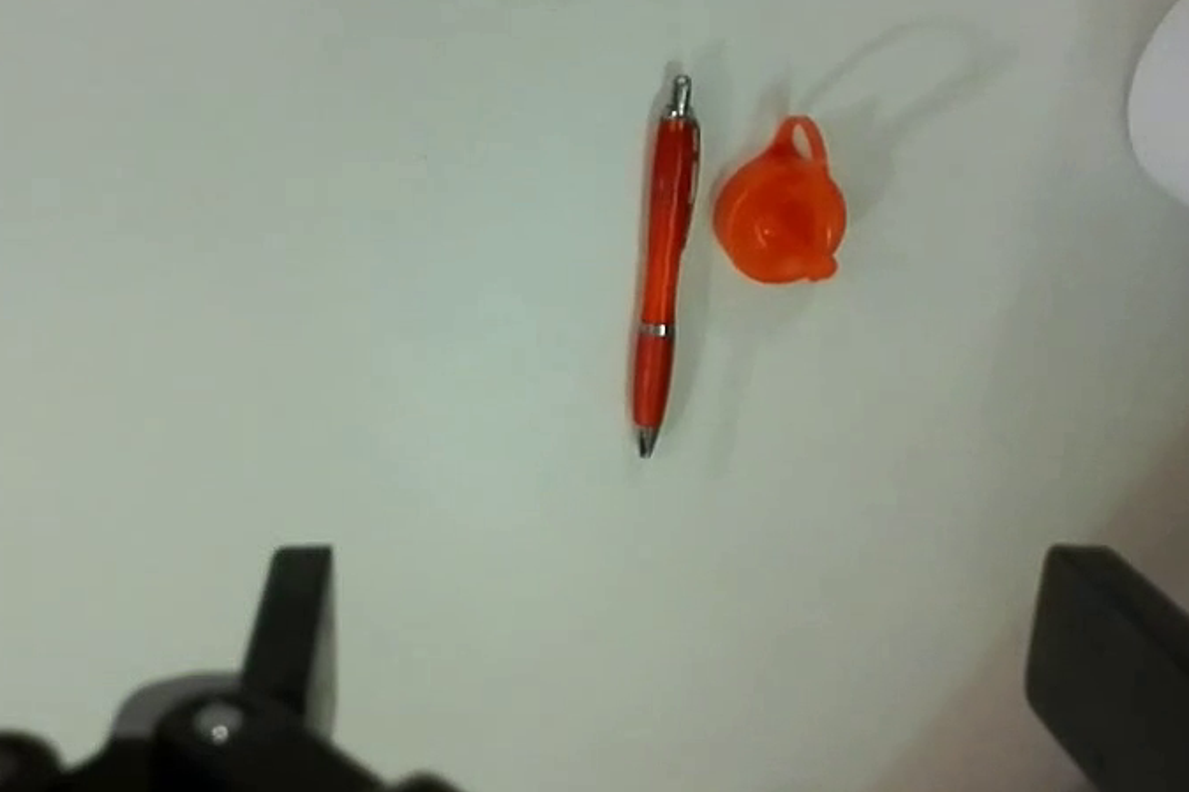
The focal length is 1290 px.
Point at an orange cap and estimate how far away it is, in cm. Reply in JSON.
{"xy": [780, 216], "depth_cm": 42.3}
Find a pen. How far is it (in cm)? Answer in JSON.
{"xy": [665, 260], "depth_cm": 43.2}
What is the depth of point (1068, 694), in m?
0.151
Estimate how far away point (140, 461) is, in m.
0.461
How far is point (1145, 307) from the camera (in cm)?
47.1
